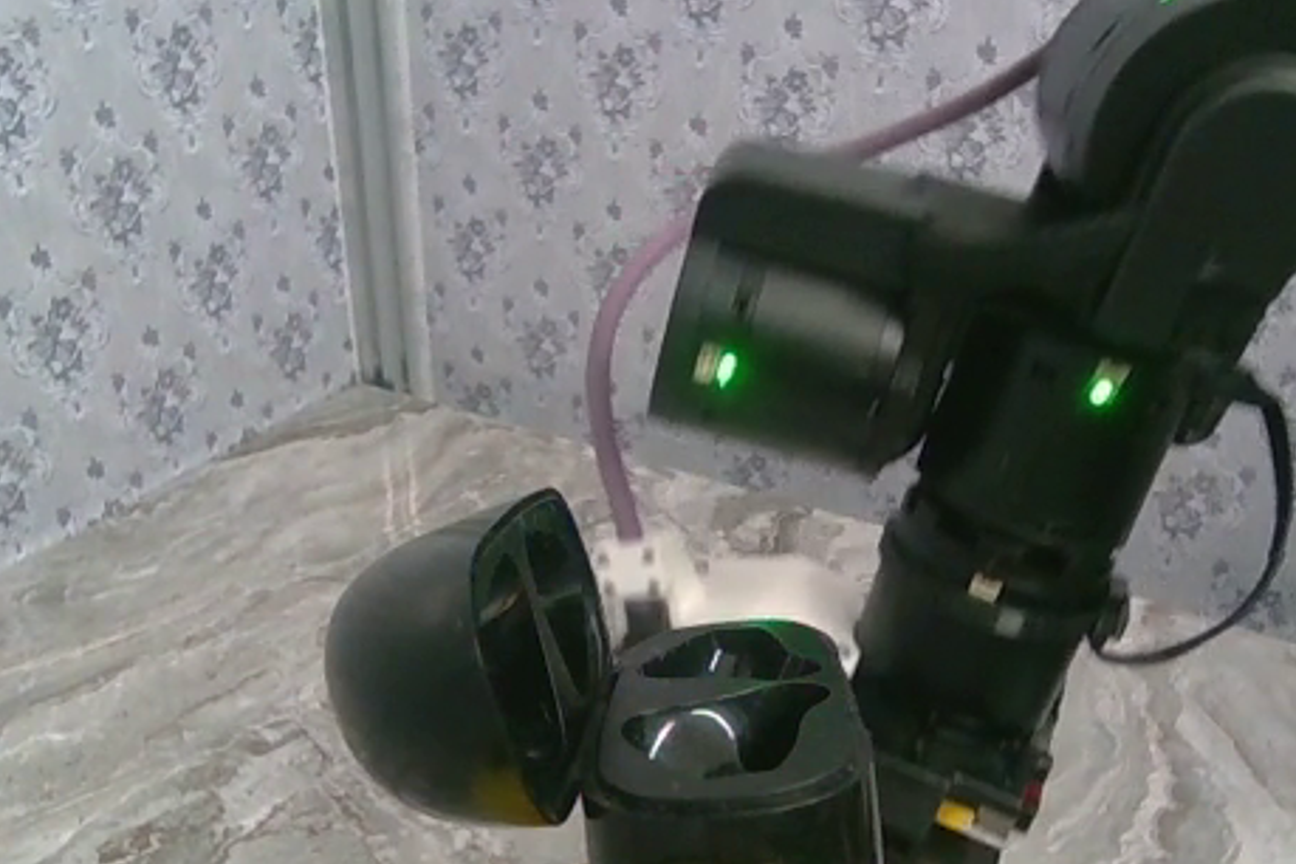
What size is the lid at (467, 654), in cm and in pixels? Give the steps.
Real size ≈ 2.2 cm
Edges: (428, 534), (525, 826)
Apparent size = √((525 - 428)² + (826 - 534)²) = 308 px
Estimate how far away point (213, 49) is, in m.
0.665
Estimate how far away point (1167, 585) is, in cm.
71.5
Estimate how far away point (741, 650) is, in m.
0.096
